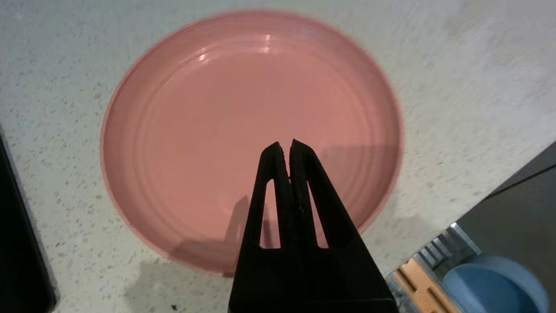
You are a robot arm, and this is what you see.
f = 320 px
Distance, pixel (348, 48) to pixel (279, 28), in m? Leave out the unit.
0.053

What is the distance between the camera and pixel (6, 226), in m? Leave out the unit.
0.211

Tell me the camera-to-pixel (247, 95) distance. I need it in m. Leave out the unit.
0.227

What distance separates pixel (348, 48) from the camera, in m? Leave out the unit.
0.225

